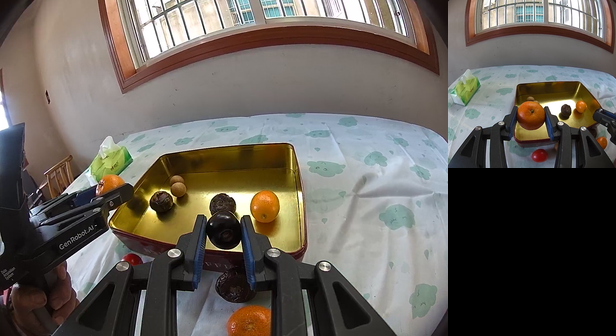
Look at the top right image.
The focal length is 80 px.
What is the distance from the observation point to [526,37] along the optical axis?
1.730 feet

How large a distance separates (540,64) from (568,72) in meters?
0.251

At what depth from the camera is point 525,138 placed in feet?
0.493

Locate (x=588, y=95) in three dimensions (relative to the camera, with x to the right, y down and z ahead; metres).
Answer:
(0.191, 0.035, 0.219)

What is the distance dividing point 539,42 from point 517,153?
24.90 inches

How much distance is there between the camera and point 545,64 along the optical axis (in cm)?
63.3

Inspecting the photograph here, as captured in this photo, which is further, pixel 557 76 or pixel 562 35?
pixel 562 35

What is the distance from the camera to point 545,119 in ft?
0.319

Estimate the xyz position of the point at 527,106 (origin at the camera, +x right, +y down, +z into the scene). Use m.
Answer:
(-0.006, 0.030, 0.100)

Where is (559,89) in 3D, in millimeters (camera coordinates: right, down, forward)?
(104, 20, 282)

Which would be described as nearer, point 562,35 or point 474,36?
point 562,35

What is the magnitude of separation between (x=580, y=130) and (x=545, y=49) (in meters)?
0.601

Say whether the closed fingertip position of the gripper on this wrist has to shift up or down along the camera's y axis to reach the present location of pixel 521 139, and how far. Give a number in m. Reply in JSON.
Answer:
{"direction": "down", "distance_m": 0.086}

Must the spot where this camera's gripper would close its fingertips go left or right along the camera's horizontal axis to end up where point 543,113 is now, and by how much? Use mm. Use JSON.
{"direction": "right", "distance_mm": 17}

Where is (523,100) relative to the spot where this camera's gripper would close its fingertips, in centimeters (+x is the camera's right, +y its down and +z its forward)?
(-2.6, 1.5, 12.7)

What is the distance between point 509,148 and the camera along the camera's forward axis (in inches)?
4.98

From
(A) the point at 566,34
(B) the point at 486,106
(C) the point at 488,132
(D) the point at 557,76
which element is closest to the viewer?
(C) the point at 488,132

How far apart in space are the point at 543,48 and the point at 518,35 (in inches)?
8.85

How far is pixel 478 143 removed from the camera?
40 mm

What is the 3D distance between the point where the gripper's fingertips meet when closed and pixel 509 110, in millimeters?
118

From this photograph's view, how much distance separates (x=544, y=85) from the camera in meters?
0.264

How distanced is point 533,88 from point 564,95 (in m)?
0.122

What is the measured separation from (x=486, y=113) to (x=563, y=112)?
0.752 feet

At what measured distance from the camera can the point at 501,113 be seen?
0.688ft

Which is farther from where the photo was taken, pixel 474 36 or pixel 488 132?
pixel 474 36

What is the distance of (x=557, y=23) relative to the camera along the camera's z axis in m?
0.526

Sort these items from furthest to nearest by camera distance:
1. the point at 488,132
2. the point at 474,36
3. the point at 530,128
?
1. the point at 474,36
2. the point at 530,128
3. the point at 488,132
